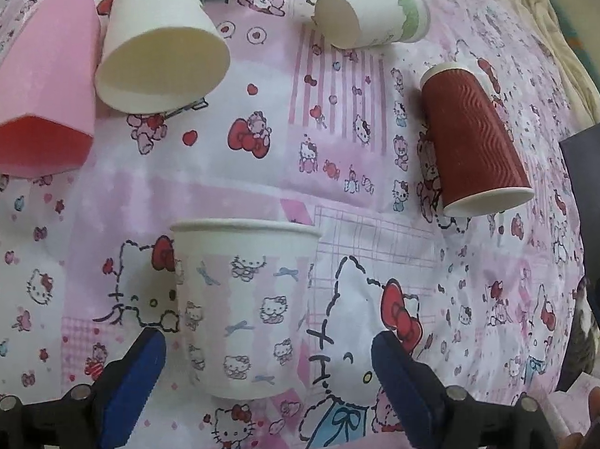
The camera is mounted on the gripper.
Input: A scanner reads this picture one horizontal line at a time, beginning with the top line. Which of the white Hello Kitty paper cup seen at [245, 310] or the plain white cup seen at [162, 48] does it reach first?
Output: the plain white cup
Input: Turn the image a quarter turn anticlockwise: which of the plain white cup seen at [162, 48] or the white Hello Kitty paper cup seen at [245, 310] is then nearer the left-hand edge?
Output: the plain white cup
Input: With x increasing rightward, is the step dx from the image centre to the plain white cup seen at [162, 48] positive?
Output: no
